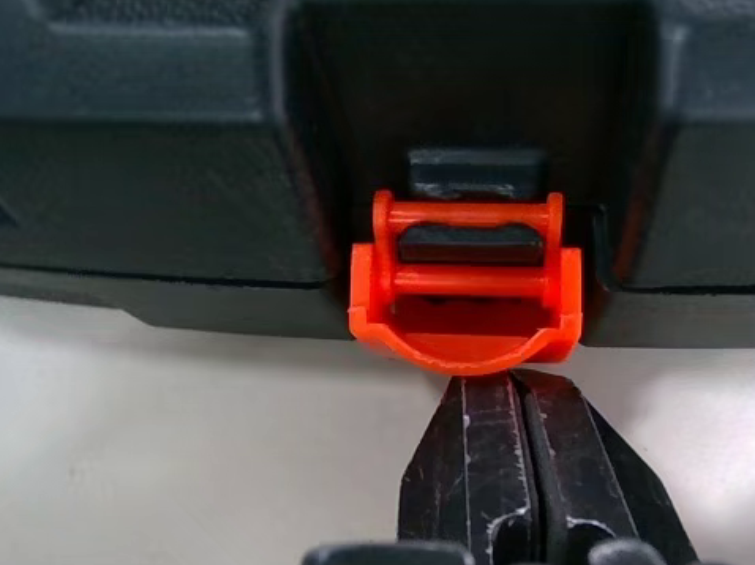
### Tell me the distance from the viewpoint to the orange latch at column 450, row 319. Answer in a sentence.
The orange latch at column 450, row 319 is at a depth of 7.8 centimeters.

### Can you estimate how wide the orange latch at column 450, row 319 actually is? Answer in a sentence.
In reality, the orange latch at column 450, row 319 is 2.6 centimeters wide.

